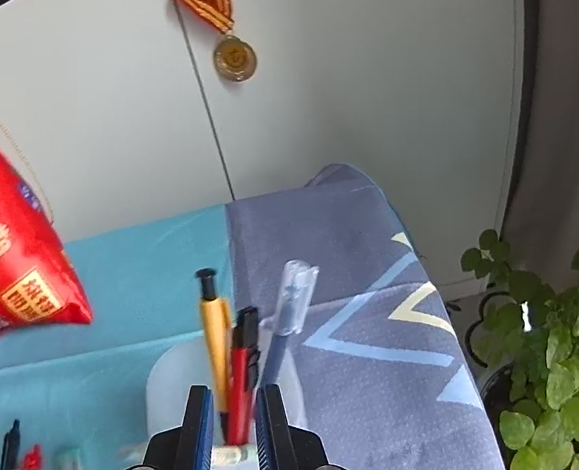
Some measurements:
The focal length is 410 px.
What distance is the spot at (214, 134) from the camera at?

60.8 cm

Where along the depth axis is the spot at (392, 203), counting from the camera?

74.0 cm

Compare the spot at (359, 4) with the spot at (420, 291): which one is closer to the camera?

the spot at (420, 291)

